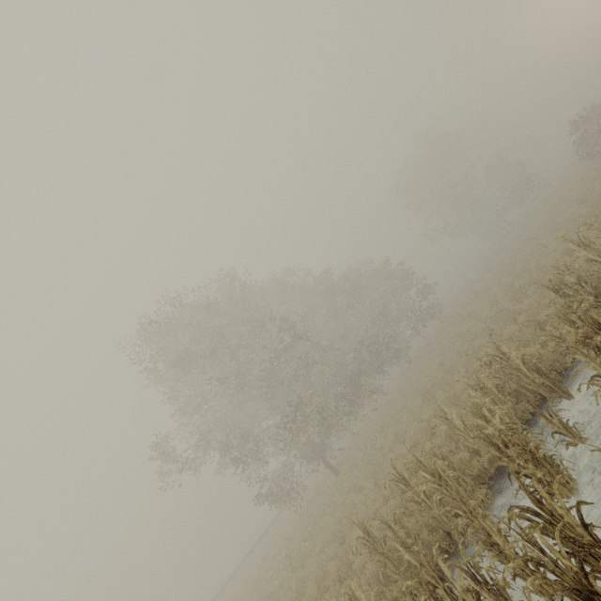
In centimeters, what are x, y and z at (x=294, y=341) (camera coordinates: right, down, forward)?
(-37, 251, 1844)

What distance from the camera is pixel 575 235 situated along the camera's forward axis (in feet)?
44.2

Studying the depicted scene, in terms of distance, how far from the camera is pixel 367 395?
21406 mm

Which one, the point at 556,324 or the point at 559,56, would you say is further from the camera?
the point at 559,56

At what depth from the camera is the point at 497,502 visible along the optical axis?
6527 millimetres

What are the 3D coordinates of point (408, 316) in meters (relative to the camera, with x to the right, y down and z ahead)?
(10.54, 1.61, 29.47)

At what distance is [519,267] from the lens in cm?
1938

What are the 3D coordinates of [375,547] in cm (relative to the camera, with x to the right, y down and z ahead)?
(174, 578, 702)

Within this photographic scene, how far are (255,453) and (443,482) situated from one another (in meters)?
14.1

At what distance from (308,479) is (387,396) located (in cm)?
1351

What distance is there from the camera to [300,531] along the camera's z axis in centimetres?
1780

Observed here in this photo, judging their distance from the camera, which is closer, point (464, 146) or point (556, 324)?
point (556, 324)

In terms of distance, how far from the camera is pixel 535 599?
4648 millimetres

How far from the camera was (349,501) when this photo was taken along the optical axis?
13898 mm

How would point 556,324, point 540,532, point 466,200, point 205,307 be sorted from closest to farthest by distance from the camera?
point 540,532, point 556,324, point 205,307, point 466,200

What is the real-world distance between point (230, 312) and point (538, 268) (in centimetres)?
1858

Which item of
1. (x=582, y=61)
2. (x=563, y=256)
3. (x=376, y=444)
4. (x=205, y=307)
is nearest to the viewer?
(x=563, y=256)

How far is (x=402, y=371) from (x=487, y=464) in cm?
2504

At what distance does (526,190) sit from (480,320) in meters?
29.0

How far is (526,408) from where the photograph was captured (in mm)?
7777

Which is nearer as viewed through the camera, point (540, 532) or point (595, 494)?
point (540, 532)

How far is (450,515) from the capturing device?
688cm
